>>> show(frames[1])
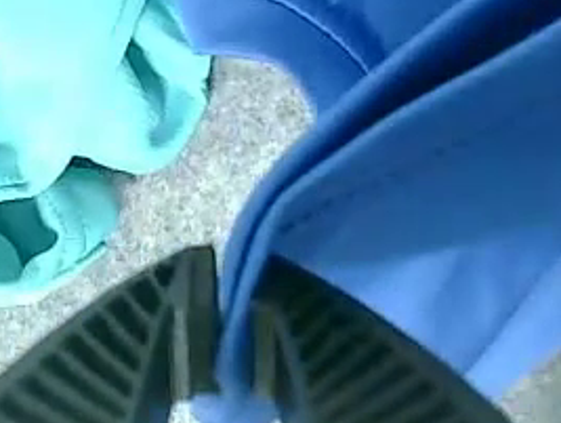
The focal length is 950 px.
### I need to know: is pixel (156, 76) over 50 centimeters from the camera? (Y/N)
N.

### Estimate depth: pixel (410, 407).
About 10.0 centimeters.

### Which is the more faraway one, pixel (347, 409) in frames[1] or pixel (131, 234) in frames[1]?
Pixel (131, 234) in frames[1].

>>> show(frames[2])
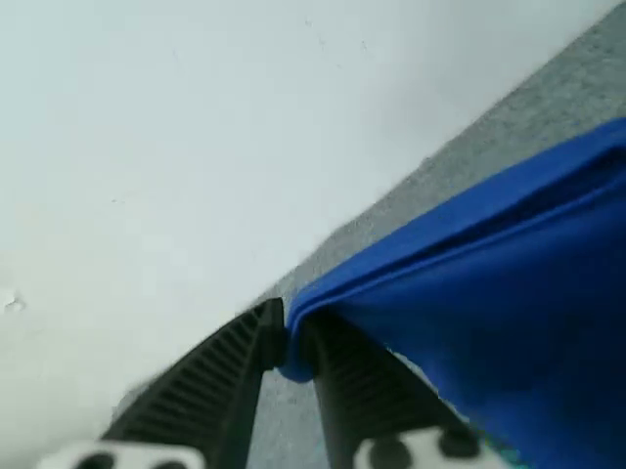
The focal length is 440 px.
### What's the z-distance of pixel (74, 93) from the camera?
About 37.4 centimeters.

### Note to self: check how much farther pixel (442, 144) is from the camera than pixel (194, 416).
About 40.1 centimeters.

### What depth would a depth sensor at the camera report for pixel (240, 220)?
About 48.8 centimeters.

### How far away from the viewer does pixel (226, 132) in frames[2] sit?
About 42.7 centimeters.

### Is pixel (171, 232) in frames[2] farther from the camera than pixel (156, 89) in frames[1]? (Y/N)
Y.

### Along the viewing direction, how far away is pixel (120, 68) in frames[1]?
About 22.6 centimeters.

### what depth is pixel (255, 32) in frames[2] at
About 38.3 centimeters.

